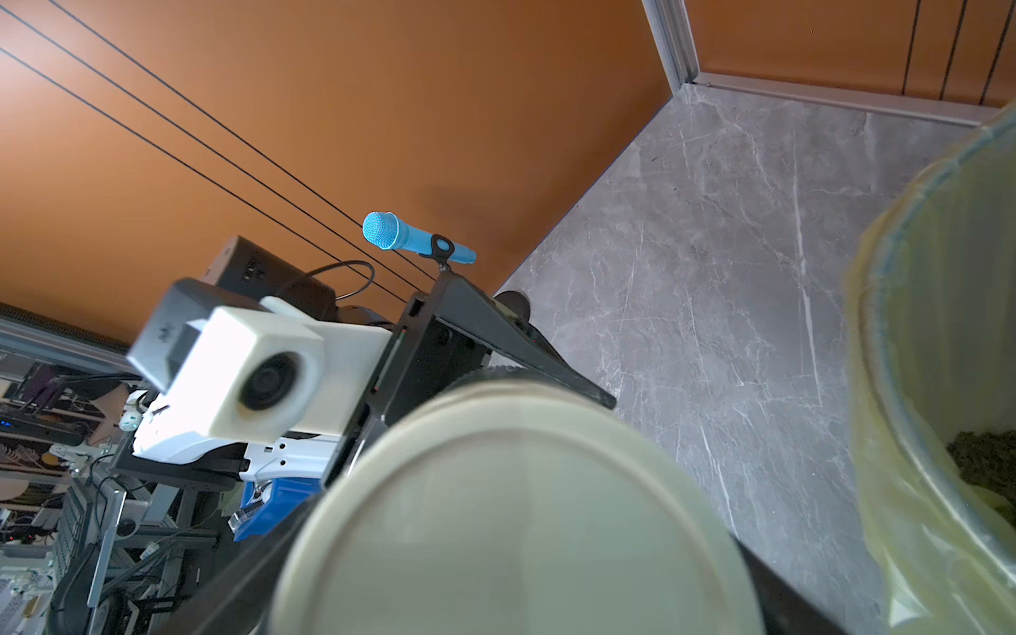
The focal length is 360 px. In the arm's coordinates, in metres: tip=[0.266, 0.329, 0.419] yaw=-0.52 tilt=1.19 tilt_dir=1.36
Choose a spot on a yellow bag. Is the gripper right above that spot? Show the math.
Yellow bag: at (908, 302)
Where the gripper would land: (742, 567)
Offset right in the image ≈ 0.139 m
Offset up in the image ≈ 0.091 m
Image right, in the arm's axes = (cos(yaw), sin(yaw)) = (cos(-0.52), sin(-0.52)) = (0.868, -0.497)
Image up, in the arm's axes = (-sin(yaw), cos(yaw)) = (0.497, 0.868)
Move = offset right × image right + offset up × image up = 0.139 × (0.868, -0.497) + 0.091 × (0.497, 0.868) = (0.166, 0.010) m
Goal = tip + move = (0.266, 0.329) + (0.166, 0.010) = (0.432, 0.339) m
Length of the move = √(0.166² + 0.010²) = 0.166 m
Lined up (within 0.02 m)? 0.166 ≥ 0.02, so no
